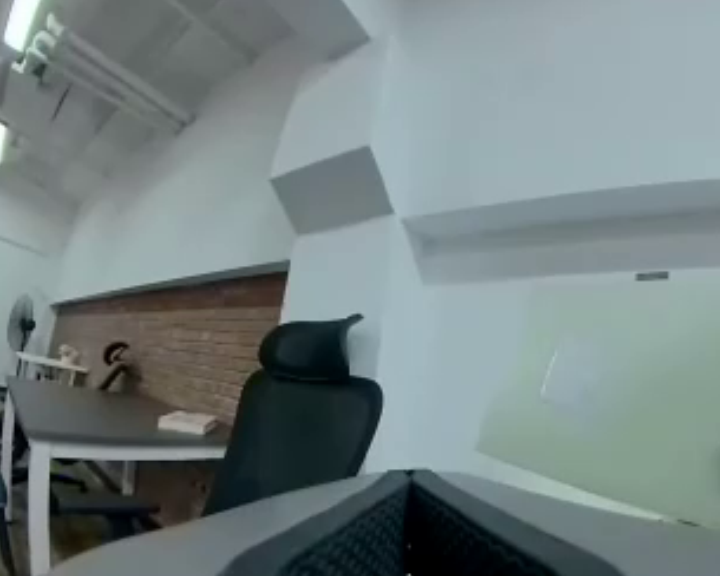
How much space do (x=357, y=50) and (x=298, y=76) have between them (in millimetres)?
777

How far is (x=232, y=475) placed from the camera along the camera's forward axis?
2.786ft

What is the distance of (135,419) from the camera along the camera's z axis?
1239 mm

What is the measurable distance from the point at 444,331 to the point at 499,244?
29.9 centimetres

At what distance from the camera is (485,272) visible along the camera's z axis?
0.97m

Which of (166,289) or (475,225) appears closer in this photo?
(475,225)

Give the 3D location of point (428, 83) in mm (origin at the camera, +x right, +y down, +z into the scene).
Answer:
(221, -702, 1106)

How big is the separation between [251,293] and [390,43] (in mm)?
1159

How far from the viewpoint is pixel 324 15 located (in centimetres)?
104.2

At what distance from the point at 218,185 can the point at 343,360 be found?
1.49 metres

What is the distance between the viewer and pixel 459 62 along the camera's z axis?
1.06 metres

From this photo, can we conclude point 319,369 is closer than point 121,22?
Yes

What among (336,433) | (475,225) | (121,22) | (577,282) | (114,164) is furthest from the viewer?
(114,164)

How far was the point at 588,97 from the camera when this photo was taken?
761mm

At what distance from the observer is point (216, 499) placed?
847 millimetres

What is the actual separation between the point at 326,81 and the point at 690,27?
1169mm

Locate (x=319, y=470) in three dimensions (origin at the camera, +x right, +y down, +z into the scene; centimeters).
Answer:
(-8.8, 37.4, 68.6)

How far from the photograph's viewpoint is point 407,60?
1.13 m

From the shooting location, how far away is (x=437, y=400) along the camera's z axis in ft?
3.12

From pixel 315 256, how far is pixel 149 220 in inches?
72.45

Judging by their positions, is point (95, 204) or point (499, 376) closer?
point (499, 376)

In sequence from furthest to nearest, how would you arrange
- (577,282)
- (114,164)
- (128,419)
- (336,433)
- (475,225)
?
(114,164)
(128,419)
(475,225)
(577,282)
(336,433)

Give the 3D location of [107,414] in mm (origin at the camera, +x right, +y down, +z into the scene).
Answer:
(-982, 478, 1209)
